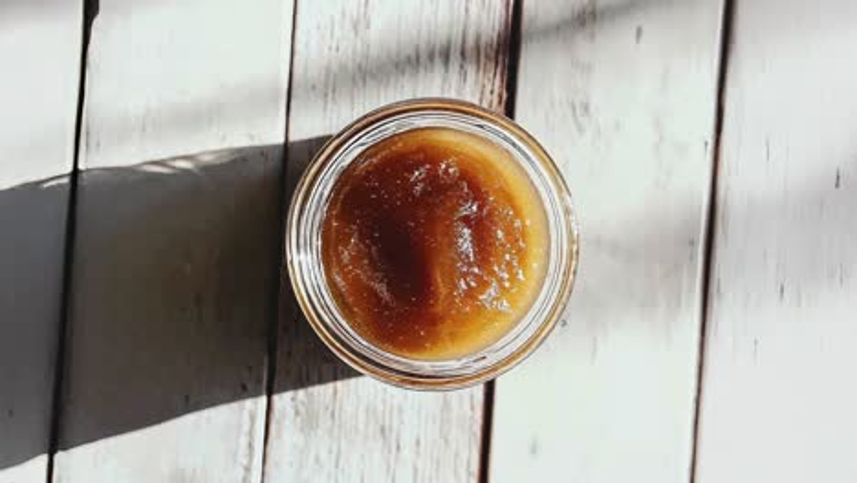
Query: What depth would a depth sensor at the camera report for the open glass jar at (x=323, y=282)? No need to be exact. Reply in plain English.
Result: The depth of the open glass jar at (x=323, y=282) is 22 inches.
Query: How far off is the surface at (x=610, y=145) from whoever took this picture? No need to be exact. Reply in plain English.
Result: The distance between the lens and the surface at (x=610, y=145) is 23 inches.
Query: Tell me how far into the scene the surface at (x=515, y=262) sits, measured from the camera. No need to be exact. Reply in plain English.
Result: Seen from the camera, the surface at (x=515, y=262) lies at a depth of 22 inches.
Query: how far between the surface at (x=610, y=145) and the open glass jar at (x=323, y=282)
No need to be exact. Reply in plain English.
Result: The estimated distance from the open glass jar at (x=323, y=282) to the surface at (x=610, y=145) is 4 inches.
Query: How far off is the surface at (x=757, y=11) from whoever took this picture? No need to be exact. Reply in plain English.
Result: The distance from the camera to the surface at (x=757, y=11) is 23 inches.
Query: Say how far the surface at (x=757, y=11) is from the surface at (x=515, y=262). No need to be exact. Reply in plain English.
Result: The distance from the surface at (x=757, y=11) to the surface at (x=515, y=262) is 4 inches.
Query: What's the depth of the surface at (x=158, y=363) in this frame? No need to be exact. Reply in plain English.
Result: Seen from the camera, the surface at (x=158, y=363) lies at a depth of 23 inches.
